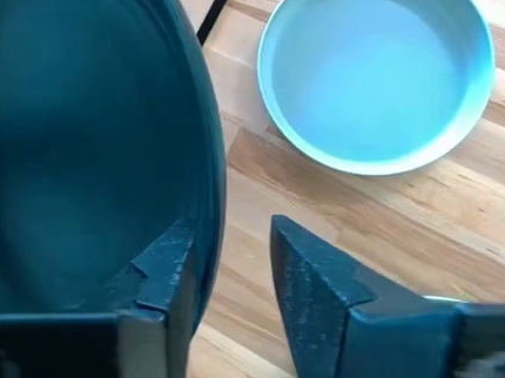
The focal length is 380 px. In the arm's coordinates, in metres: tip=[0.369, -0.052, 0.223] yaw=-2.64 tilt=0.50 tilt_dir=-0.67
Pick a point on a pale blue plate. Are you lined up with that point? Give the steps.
Pale blue plate: at (376, 60)
Going straight down, the gripper lands at: (265, 214)
Error right in the picture ~ 0.097 m
Error up in the picture ~ 0.136 m
Picture right, in the arm's axes = (cos(yaw), sin(yaw)) = (cos(-2.64), sin(-2.64)) = (-0.877, -0.481)
Picture up, in the arm's axes = (-sin(yaw), cos(yaw)) = (0.481, -0.877)
Move = error right * picture right + error up * picture up = 0.097 * (-0.877, -0.481) + 0.136 * (0.481, -0.877) = (-0.020, -0.166) m
Goal = tip + move = (0.369, -0.052) + (-0.020, -0.166) = (0.349, -0.218) m
Distance to move = sqrt((-0.020)**2 + (-0.166)**2) = 0.167 m
Lined up (within 0.02 m)? 0.167 >= 0.02, so no
